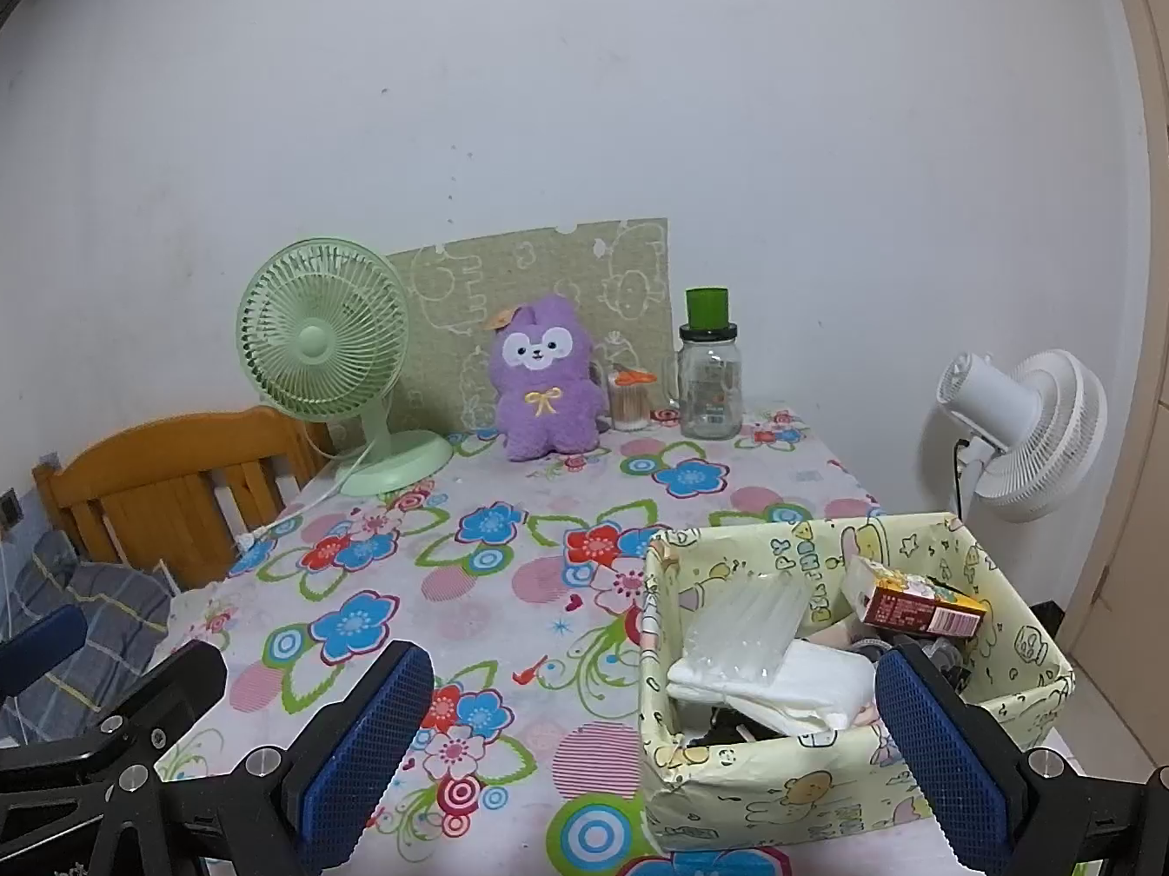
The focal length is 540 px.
> Roughly how far is the green desk fan near (321, 316) from the purple plush near (538, 368) in the actual scene, in cm?
27.7 cm
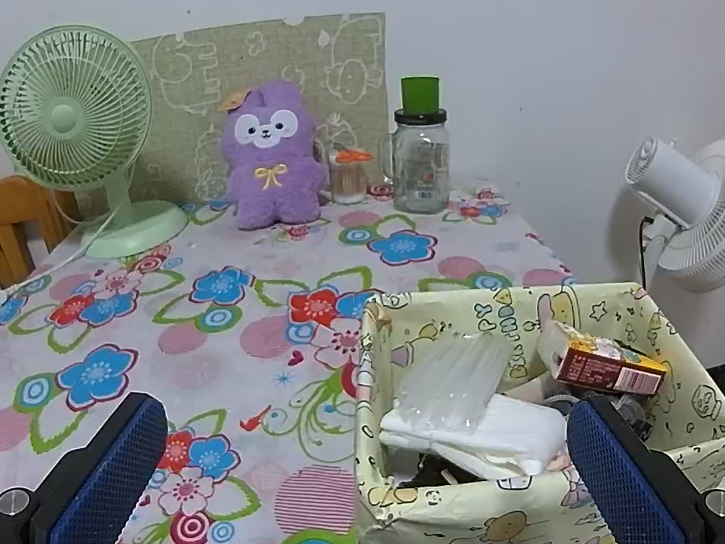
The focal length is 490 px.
> Roughly how far is the purple plush near (266, 141) from the green desk fan near (75, 92) in the actual scene, in cm?
27.5 cm
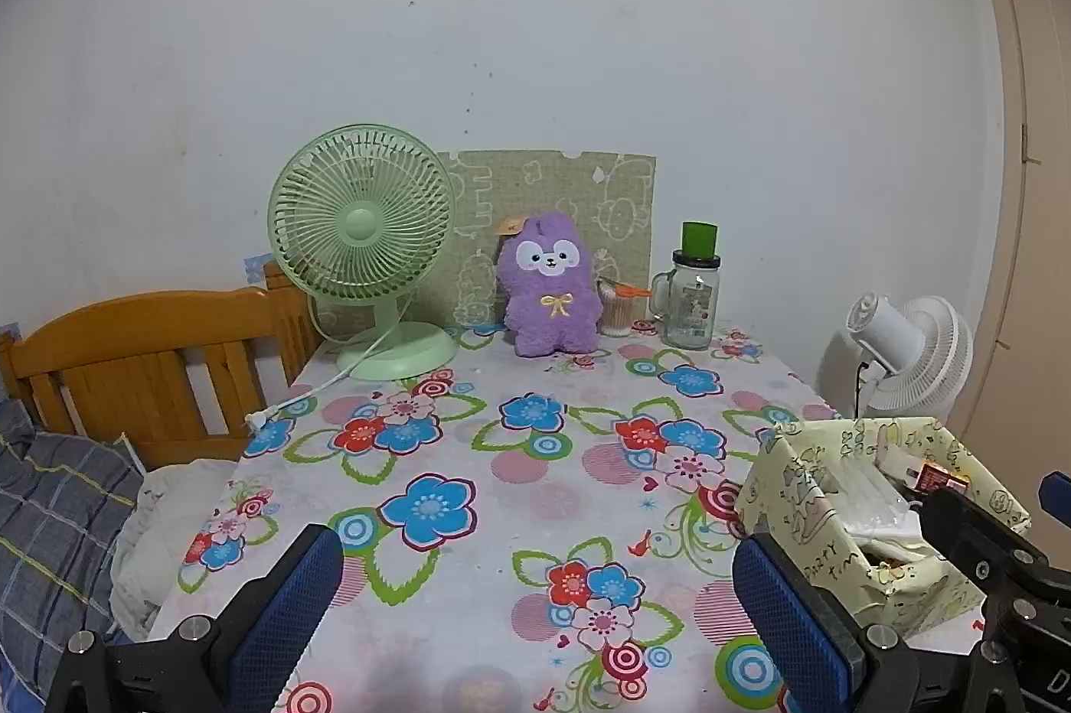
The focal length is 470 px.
> Roughly how far is the green fan near (361, 203) from the purple plush toy near (544, 268) in the actual scene, in cm?
27.8 cm
